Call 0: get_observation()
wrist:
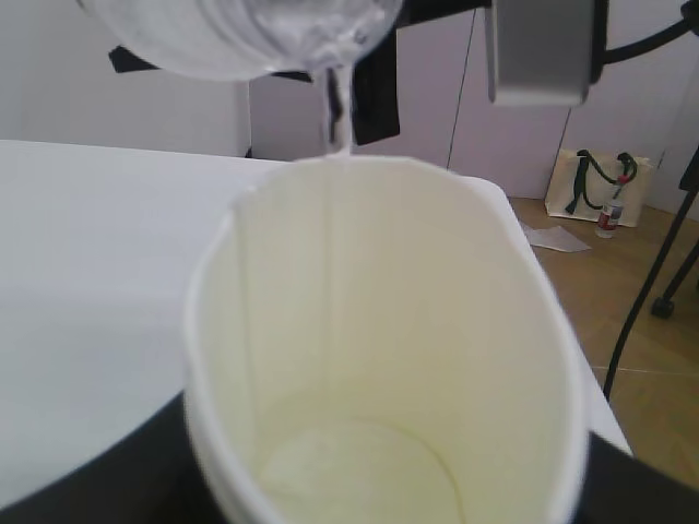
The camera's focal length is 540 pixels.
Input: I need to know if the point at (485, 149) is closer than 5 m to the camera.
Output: Yes.
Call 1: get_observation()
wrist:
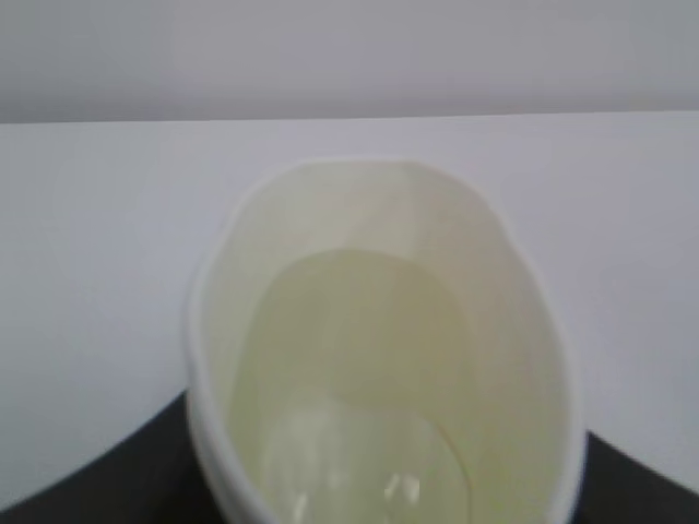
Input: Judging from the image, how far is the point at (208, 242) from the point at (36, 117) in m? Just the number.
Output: 0.17
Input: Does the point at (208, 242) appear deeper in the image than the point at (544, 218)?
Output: No.
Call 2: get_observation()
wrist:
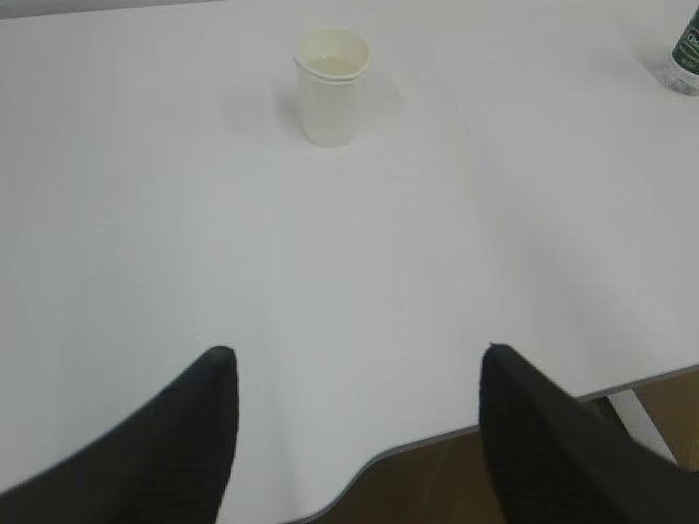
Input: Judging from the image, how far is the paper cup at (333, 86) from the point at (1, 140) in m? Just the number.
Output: 0.31
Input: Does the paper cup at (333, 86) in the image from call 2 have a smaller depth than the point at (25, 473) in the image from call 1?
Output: No.
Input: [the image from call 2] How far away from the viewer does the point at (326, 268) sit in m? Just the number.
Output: 0.42
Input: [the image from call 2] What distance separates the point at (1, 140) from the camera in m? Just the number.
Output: 0.49
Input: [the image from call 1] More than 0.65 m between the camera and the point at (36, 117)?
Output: No.
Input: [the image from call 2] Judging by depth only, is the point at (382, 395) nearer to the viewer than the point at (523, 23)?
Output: Yes.
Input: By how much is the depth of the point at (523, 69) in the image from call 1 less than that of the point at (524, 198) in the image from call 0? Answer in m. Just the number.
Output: 1.75
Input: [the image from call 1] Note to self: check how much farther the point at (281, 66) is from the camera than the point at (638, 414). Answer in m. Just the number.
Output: 0.16
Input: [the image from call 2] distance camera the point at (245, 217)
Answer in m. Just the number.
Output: 0.45
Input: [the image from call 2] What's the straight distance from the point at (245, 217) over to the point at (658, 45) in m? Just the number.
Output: 0.53
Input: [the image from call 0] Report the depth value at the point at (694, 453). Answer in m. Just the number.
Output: 1.08
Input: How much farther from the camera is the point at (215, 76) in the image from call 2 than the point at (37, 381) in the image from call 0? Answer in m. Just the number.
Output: 0.32
